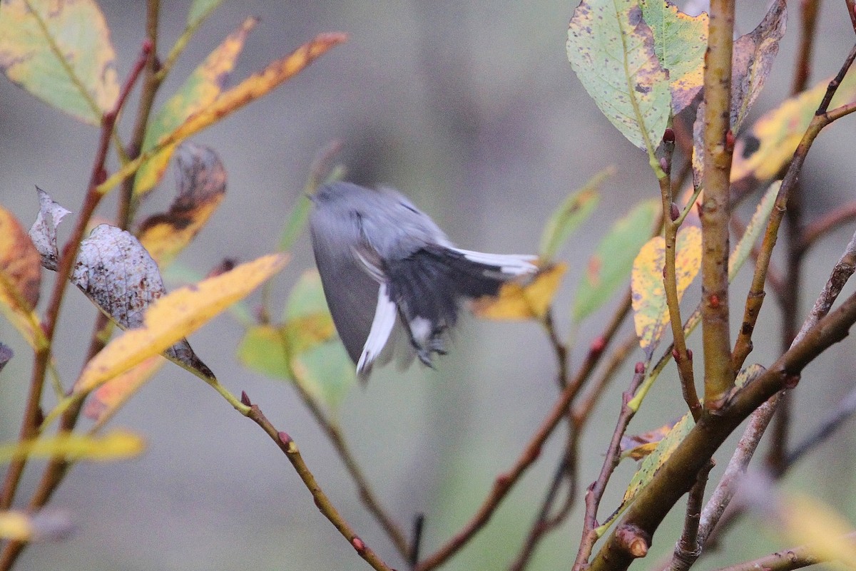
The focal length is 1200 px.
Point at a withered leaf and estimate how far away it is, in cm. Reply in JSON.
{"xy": [112, 274], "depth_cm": 26.8}
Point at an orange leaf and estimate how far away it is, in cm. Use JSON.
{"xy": [522, 296], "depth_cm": 37.5}
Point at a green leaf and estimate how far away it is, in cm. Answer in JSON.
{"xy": [190, 103], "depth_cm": 33.8}
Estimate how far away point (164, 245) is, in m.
0.330
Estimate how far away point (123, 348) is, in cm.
25.5
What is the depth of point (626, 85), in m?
0.270
